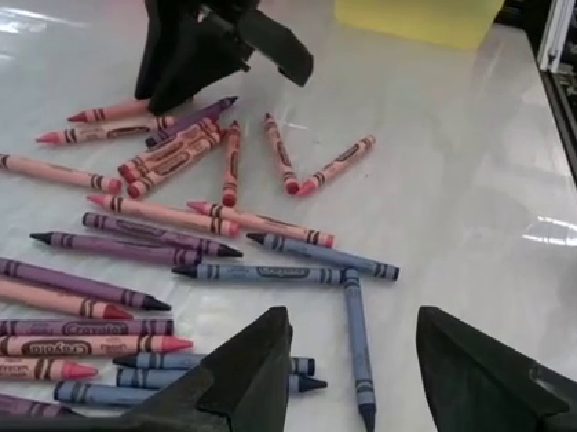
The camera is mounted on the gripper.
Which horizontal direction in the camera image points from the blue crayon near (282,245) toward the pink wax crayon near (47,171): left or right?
left

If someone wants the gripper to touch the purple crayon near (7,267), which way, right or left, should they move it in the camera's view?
left

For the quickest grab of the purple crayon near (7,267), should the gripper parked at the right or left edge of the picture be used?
left

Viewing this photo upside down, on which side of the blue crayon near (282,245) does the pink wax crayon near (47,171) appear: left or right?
right

